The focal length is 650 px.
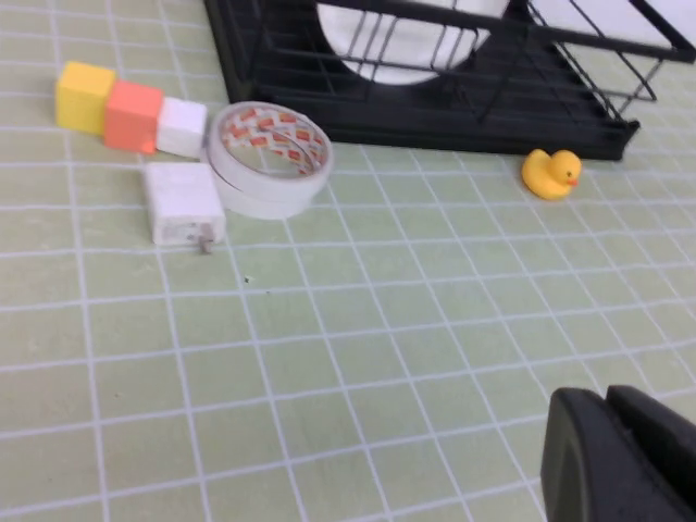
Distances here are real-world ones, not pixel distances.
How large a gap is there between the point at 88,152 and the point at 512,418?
351mm

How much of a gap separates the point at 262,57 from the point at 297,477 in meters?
0.396

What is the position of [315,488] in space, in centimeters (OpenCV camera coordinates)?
(-1.5, 12.0, 36.1)

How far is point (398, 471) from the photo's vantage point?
0.383 meters

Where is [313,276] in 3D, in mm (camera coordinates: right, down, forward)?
(-21, 5, 466)

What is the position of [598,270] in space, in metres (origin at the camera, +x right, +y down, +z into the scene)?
(0.220, 0.000, 0.571)

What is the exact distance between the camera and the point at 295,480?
1.185ft

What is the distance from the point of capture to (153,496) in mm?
334

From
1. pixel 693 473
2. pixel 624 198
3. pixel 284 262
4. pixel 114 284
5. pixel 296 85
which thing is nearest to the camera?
pixel 693 473

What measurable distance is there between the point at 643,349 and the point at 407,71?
33.6cm

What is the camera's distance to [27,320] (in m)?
0.378

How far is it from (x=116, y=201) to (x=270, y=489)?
0.227 meters

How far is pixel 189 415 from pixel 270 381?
5.3 centimetres

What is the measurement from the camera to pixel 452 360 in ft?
1.485

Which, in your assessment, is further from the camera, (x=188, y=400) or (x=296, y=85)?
(x=296, y=85)

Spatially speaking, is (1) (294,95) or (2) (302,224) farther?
(1) (294,95)

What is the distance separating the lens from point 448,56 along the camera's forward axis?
65.7cm

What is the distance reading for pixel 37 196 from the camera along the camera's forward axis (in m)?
0.439

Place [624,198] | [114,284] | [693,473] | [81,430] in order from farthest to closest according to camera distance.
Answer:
1. [624,198]
2. [114,284]
3. [81,430]
4. [693,473]

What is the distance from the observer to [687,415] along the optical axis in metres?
0.487

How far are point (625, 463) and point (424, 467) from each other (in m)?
0.319

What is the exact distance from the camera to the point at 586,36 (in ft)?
1.816
